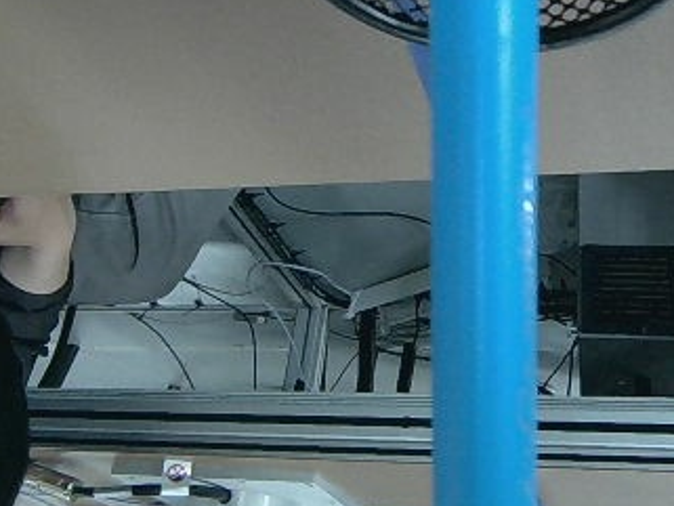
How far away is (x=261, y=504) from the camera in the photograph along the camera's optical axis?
4.034 feet

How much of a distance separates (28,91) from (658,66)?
280mm

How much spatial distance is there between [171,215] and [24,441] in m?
0.412

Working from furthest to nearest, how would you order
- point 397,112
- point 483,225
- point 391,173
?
point 391,173, point 397,112, point 483,225

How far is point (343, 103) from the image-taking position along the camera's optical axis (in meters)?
0.425

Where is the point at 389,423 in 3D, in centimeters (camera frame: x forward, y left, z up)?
(109.3, -5.9, -18.8)

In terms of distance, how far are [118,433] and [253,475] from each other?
16.4cm

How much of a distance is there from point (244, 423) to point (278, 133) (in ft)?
2.409

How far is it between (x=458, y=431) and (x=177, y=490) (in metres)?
1.129

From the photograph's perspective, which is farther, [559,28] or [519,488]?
[559,28]

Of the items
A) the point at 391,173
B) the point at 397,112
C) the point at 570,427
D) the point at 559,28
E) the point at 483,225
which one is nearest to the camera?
the point at 483,225

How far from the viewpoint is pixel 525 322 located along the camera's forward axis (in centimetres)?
12.5

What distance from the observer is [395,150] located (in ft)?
1.486

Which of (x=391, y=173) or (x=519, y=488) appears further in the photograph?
(x=391, y=173)

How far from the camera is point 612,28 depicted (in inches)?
8.55

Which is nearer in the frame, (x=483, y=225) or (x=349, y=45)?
(x=483, y=225)

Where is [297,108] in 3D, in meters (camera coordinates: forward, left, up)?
(0.434, 0.018, 0.065)

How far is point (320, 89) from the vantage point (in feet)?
1.370

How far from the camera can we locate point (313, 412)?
112.0cm

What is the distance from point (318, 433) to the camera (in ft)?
3.653

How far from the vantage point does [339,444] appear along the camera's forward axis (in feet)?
3.623

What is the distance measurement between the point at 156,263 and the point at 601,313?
0.739 m

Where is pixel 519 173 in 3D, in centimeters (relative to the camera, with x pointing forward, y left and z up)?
(12.0, -2.3, 1.0)
